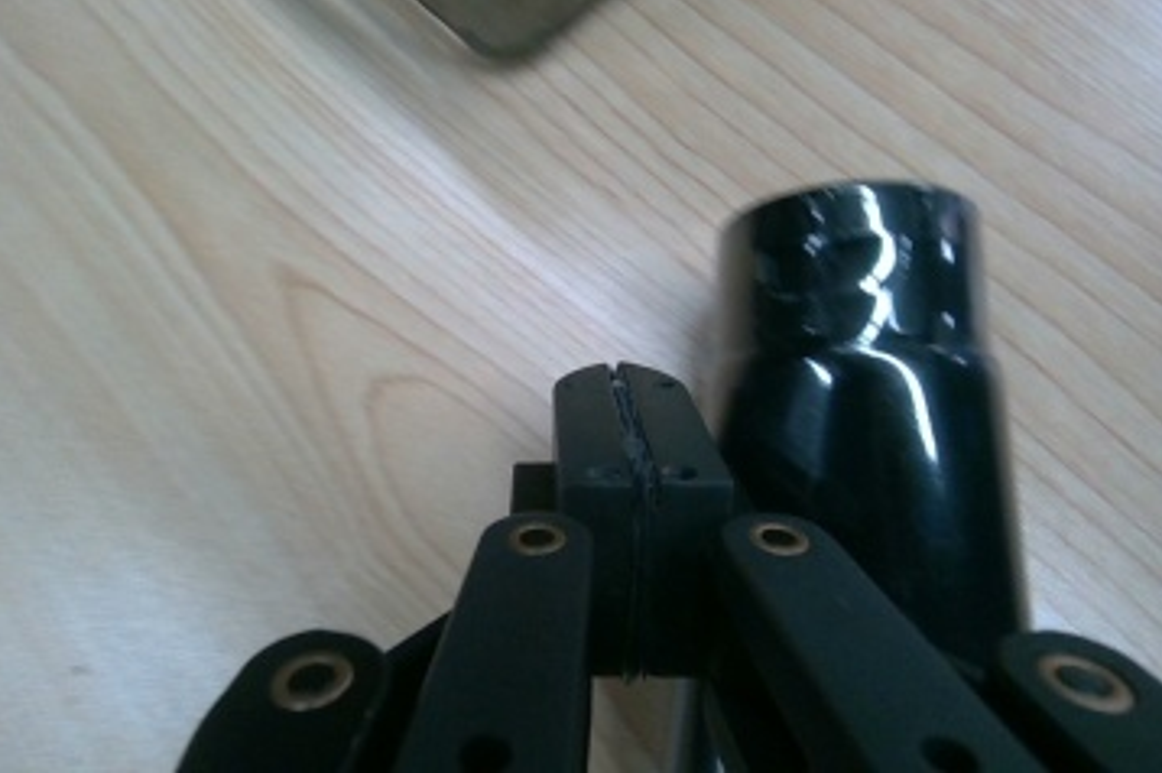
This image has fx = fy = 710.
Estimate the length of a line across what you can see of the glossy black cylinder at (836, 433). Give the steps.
Real size ≈ 3.5 cm
Opposite edges: (726, 448), (1002, 411)
Apparent size = √((1002 - 726)² + (448 - 411)²) = 278 px
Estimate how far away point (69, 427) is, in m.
0.133
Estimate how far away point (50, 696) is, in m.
0.119
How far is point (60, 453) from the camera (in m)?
0.131
